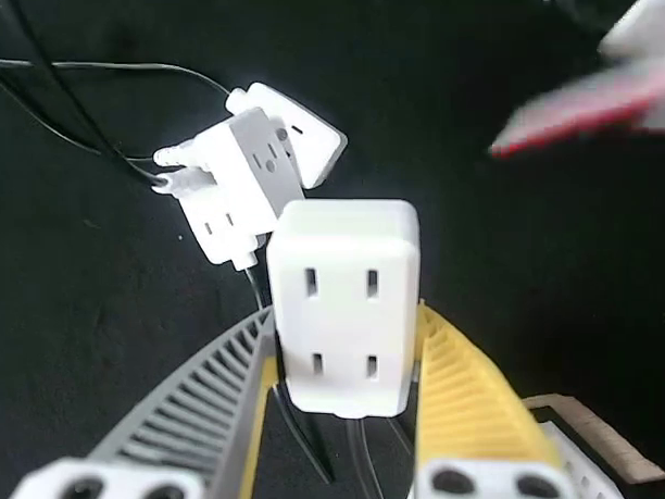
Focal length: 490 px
Give me the direct distance from the surface at (237, 247) to the surface at (252, 42). (Unit: inches) Round it. Just the number.
=> 4
does the camera sit more than 3.1 inches from the outlet block at pixel (342, 303)
Write 1 for yes and 0 for no.
=> 1
How far is the surface at (384, 271) from me, looking through this camera? (Unit: inches) Round it. Just the number.
=> 4
What depth would a depth sensor at the camera report for the surface at (509, 83)? (Unit: inches) Round it. Just the number.
=> 9
5 inches — is the surface at (237, 247) closer than that to the camera? Write 1 for yes and 0 for no.
=> 0
